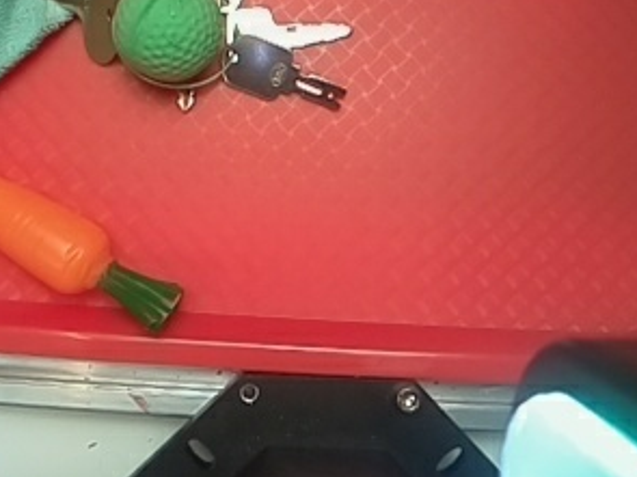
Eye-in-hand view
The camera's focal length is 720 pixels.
1. Give a pixel on a carrot, and its distance along the optical axis in meters.
(24, 236), 0.267 m
2. Quick sanity check: the green ball more than 0.1 m out from the camera?
Yes
3. Where along the depth axis is the point at (238, 402), counting from the camera? Reply in plain English.
Roughly 0.278 m from the viewpoint.
4. Next, the distance between the point at (219, 331) and the tray seen at (512, 249). Reply in plain English.
Estimated: 0.123 m.
